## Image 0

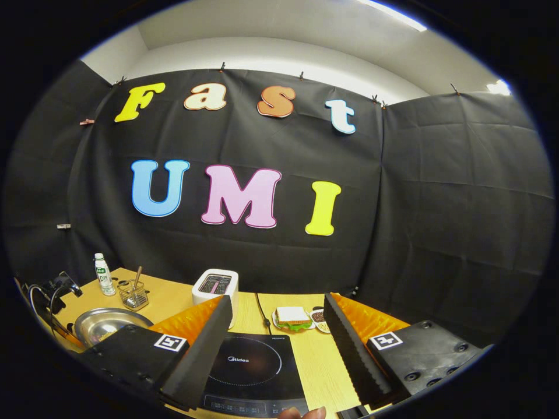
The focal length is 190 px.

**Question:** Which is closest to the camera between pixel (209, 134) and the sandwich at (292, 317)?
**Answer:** the sandwich at (292, 317)

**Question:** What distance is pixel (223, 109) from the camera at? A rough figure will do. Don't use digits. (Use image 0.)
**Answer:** eighty-six centimetres

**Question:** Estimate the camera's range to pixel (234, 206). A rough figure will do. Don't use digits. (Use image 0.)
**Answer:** eighty-eight centimetres

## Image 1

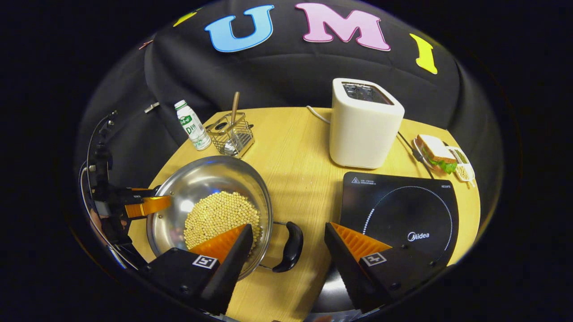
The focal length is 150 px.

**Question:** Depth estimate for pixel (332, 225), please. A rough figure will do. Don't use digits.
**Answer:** thirteen centimetres

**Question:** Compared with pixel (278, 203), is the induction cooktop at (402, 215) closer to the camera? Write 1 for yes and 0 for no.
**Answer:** 1

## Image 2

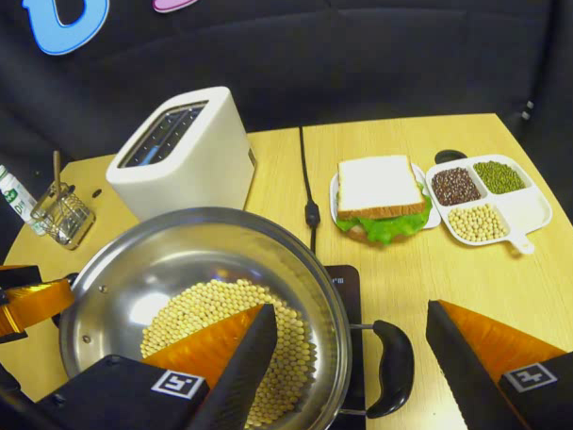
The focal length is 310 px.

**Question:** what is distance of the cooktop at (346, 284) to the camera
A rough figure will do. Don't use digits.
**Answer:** twenty-eight centimetres

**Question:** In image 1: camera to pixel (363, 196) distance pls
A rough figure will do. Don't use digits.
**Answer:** twenty centimetres

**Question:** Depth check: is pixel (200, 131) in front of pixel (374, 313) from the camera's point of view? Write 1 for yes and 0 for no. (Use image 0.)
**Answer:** 0

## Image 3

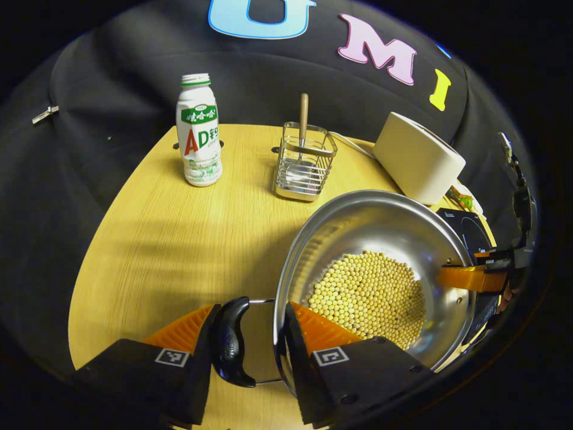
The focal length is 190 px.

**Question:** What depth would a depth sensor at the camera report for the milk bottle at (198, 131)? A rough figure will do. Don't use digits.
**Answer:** twenty-one centimetres

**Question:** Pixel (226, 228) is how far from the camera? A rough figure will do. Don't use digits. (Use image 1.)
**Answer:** twenty-two centimetres

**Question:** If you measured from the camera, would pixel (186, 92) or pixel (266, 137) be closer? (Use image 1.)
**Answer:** pixel (266, 137)

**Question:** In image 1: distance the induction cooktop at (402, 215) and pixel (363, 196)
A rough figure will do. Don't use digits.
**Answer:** eight centimetres

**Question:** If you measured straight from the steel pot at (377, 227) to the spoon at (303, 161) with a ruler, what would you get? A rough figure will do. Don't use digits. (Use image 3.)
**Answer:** fifteen centimetres

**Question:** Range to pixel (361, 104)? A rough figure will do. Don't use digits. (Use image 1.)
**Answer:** eighteen centimetres

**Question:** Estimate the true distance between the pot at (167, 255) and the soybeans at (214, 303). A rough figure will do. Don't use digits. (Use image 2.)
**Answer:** seven centimetres

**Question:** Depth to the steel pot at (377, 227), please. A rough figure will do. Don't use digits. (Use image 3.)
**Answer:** twenty-five centimetres

